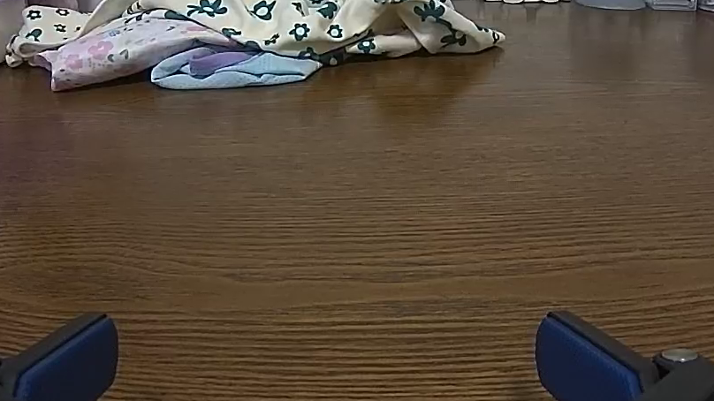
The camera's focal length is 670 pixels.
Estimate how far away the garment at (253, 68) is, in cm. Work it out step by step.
Real size ≈ 12.6 cm
Edges: (152, 68), (318, 68)
Size in the image = 318 − 152 = 166 px
Distance from the camera = focal length × real size ÷ size in the image = 670 × 12.6 ÷ 166 = 50.9 cm
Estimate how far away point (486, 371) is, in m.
0.190
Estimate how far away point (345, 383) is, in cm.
19.0
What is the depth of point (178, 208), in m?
0.304
